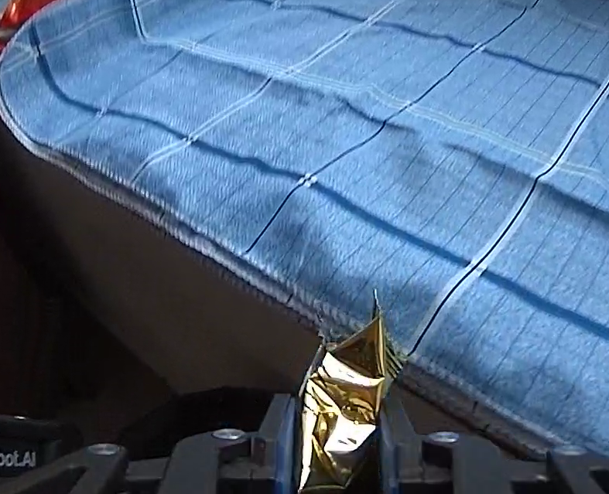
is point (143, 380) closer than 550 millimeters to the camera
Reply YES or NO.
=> NO.
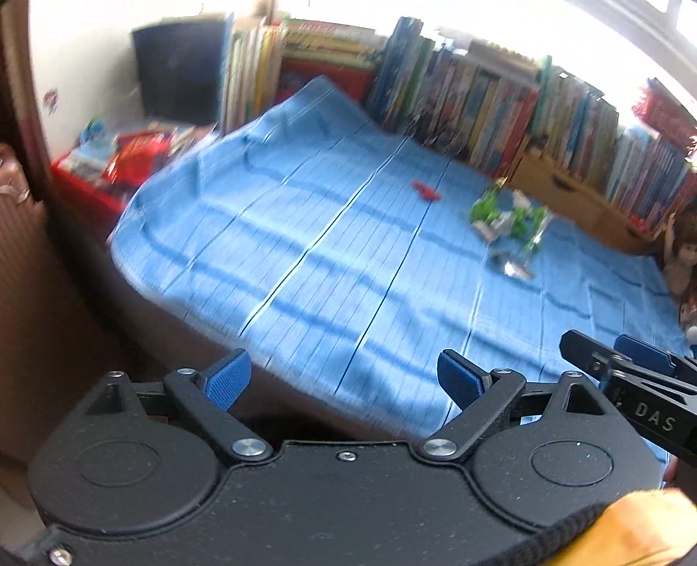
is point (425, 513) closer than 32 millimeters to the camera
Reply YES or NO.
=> NO.
